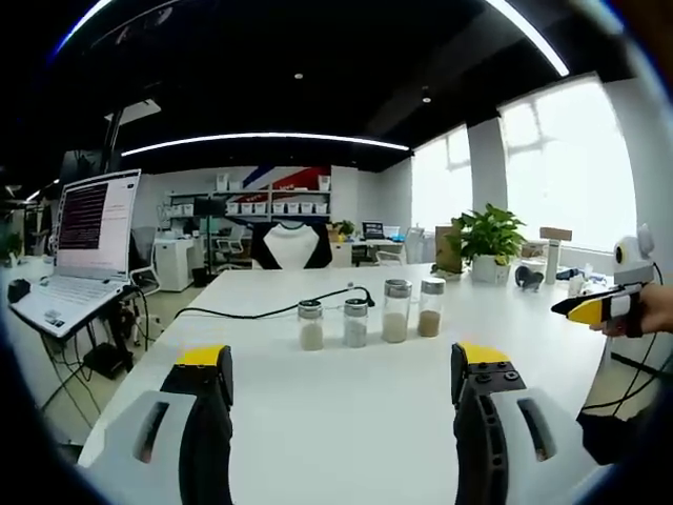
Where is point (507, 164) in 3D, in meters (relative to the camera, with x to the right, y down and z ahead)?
(2.032, -1.065, 2.041)

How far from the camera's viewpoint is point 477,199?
8.545 ft

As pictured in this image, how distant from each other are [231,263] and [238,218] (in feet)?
3.68

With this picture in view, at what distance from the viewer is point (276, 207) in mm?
4871

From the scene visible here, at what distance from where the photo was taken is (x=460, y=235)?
3.315 feet

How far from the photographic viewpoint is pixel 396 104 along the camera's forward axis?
274.3 cm

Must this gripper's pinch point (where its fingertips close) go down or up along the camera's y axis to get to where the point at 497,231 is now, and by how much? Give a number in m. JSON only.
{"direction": "up", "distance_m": 0.132}

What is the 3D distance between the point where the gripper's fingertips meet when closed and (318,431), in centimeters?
17.3

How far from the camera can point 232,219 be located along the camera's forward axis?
4.68 m

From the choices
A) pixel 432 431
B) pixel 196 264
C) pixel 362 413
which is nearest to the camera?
pixel 432 431

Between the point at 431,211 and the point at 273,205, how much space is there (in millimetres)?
3396

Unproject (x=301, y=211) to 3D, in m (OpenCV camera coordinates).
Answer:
(-0.974, -0.890, 5.007)

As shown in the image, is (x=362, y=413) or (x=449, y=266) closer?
(x=362, y=413)

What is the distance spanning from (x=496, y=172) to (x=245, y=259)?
185.31 inches

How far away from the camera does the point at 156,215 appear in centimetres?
401.2

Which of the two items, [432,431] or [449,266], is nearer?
[432,431]

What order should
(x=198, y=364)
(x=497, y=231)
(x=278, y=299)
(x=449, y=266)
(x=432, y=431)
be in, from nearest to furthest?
(x=198, y=364) → (x=432, y=431) → (x=278, y=299) → (x=497, y=231) → (x=449, y=266)

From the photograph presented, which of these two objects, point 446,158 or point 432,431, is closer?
point 432,431

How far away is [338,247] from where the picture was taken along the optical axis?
3.00 meters

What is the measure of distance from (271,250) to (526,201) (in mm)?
2666

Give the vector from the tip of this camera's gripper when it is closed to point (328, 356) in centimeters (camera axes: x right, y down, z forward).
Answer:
(-2.4, 13.9, 24.2)

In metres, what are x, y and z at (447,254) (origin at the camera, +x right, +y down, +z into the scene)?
(0.563, 0.019, 1.110)

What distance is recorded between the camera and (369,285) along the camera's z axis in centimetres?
86.5

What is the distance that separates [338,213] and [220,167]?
3.18 meters

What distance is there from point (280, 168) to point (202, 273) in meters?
3.17

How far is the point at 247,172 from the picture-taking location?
4822 millimetres

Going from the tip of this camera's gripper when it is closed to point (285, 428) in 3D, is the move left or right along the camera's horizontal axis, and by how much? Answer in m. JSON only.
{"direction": "left", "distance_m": 0.065}
